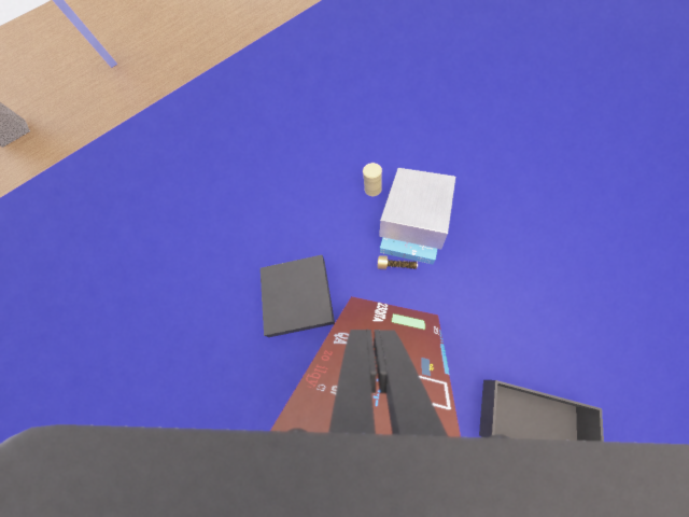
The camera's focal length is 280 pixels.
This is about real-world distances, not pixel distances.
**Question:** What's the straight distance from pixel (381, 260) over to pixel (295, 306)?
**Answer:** approximately 12.5 centimetres

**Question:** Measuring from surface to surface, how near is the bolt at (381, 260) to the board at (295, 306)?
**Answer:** approximately 6.8 centimetres

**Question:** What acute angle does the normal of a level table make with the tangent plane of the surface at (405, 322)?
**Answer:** approximately 37°

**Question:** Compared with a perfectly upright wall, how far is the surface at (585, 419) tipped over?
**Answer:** approximately 0°

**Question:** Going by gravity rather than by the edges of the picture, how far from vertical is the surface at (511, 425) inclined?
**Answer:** approximately 90°

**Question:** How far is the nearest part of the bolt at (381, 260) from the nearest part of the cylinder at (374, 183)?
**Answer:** approximately 10.3 centimetres

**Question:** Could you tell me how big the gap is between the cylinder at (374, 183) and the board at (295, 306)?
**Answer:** approximately 12.1 centimetres

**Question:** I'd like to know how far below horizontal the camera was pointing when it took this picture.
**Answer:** approximately 66°

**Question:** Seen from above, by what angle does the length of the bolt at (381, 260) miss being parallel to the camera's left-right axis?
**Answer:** approximately 8°

